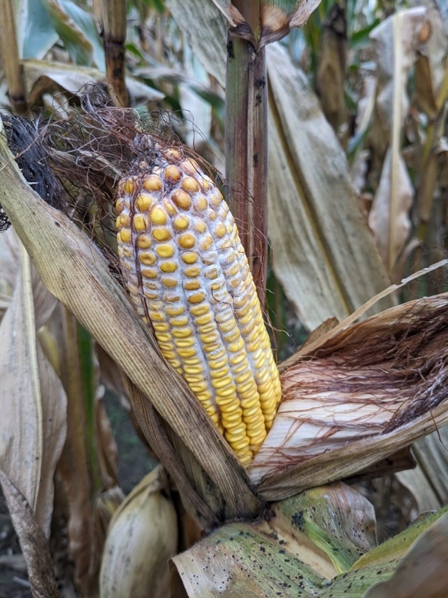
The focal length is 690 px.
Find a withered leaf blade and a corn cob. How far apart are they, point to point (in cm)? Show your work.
Withered leaf blade: at (314, 207), depth ≈ 51.8 cm
Corn cob: at (199, 294), depth ≈ 36.6 cm
Offset in the image plane ≈ 10.4 cm
Depth offset = 51.8 − 36.6 = 15.2 cm
Straight-line distance = √(offset in the image plane² + depth offset²) = √(10.4² + 15.2²) = 18.4 cm
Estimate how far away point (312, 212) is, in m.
0.522
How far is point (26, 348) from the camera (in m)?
0.460
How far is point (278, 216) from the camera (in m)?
0.515
